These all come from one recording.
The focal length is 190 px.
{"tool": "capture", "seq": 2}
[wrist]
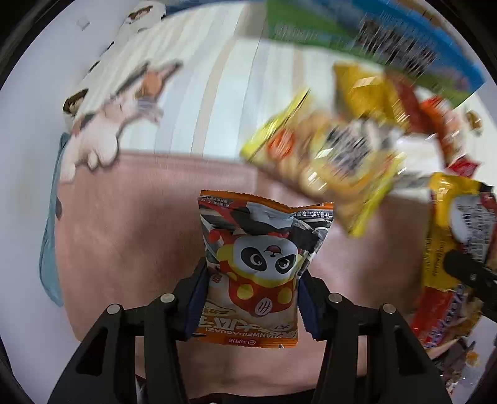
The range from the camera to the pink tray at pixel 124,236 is 18 cm.
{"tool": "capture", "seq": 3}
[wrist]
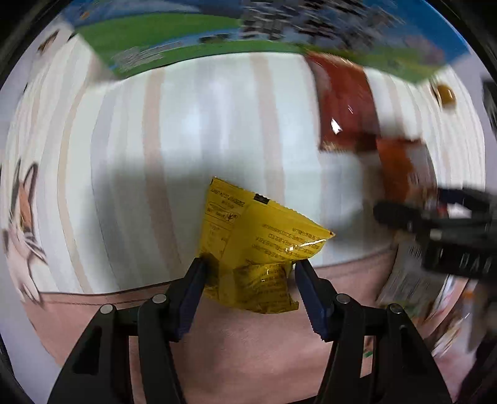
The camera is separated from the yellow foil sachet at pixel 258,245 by 9 cm.
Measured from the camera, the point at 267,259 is 9 cm away.
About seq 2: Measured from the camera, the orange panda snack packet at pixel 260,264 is 9 cm away.
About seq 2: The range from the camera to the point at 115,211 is 18 cm.
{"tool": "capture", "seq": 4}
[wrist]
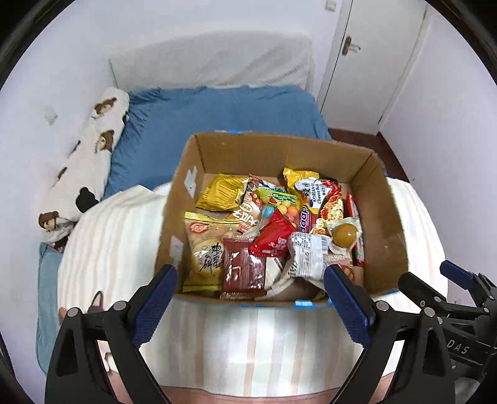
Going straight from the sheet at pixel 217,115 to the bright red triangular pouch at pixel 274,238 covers 98 cm.
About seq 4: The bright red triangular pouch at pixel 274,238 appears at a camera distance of 25 cm.
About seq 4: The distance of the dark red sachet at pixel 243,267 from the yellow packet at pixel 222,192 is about 13 cm.
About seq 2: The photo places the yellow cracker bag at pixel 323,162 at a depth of 16 cm.
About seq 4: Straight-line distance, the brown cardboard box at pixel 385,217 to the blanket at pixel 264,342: 28 cm.
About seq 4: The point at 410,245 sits 30 cm from the camera.
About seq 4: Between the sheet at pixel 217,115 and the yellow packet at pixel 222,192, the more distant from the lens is the sheet.
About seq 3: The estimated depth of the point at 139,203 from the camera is 12 cm.
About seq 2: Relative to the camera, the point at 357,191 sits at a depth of 15 cm.
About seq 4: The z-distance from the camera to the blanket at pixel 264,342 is 24 cm.
